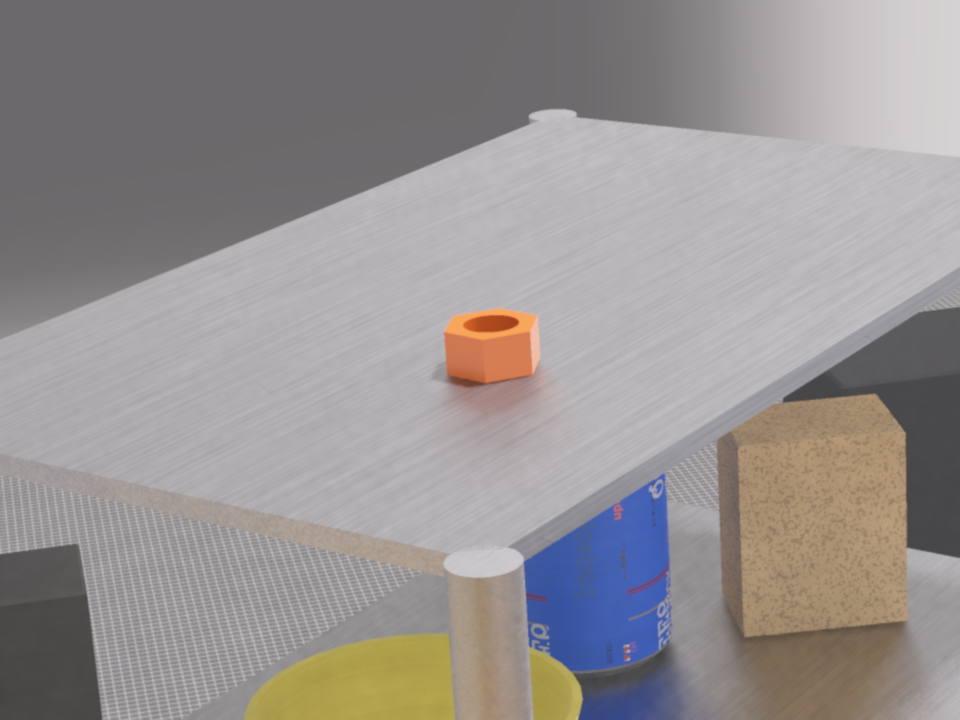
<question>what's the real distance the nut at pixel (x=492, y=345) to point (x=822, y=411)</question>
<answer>Around 24.5 cm</answer>
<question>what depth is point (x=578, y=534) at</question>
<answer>Around 91.9 cm</answer>
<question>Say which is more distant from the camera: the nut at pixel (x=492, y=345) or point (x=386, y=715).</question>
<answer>Point (x=386, y=715)</answer>
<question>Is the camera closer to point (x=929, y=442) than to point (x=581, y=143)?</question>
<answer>No</answer>
